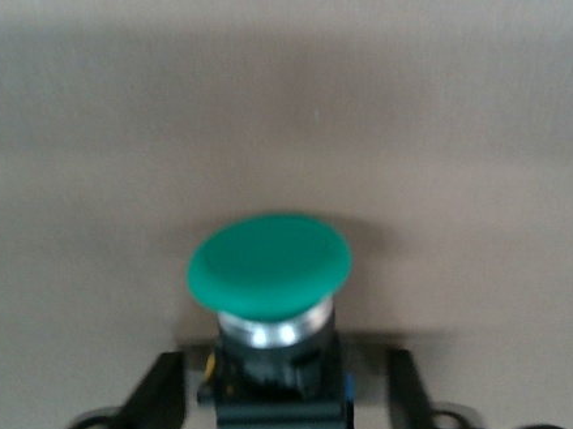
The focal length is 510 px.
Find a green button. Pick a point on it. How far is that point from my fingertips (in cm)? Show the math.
Where the fingertips would meet: at (286, 374), depth ≈ 16.4 cm
Green button: at (266, 267), depth ≈ 11.4 cm
Forward = object depth − fingertip depth = 11.4 − 16.4 = -5.0 cm
Right of the fingertips ≈ -0.1 cm
Down from the fingertips ≈ -4.3 cm
Straight-line distance = √(forward² + right² + down²) = √((-5.0)² + (-0.1)² + (-4.3)²) = 6.6 cm
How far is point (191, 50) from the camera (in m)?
0.120
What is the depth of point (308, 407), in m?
0.122
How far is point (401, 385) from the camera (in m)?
0.135
